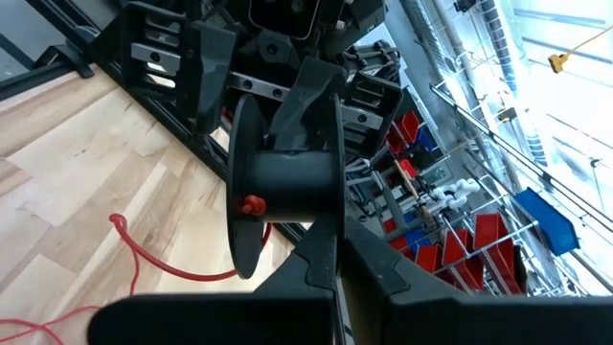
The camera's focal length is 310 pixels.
How much is the distance from the spot at <448, 185> to the black reel seen at <286, 182>? Roughly is fine. Don't use digits.
Answer: three hundred sixty-eight centimetres
How far is the black reel seen at <286, 182> from me, looking through this camera? Roughly is fine. Don't use digits.
Answer: twelve centimetres
Does the spot at <448, 185> appear deeper in the image than the spot at <23, 57>?
Answer: yes
What distance separates the spot at <580, 93> from the camera? Roughly is fine. Don't use digits.
Answer: three hundred fifty-three centimetres
Roughly how far is the spot at <595, 133> from the spot at <200, 177> in the actual scene? Roughly is fine. Don't use digits.
Answer: four hundred sixty-nine centimetres
distance from camera to the spot at <503, 115>? Roughly is fine. Don't use digits.
Answer: four hundred forty-nine centimetres
Length of the straight line joining the spot at <503, 115> and the spot at <443, 105>? Roughly is fine. Don't use digits.
Answer: eighty-seven centimetres
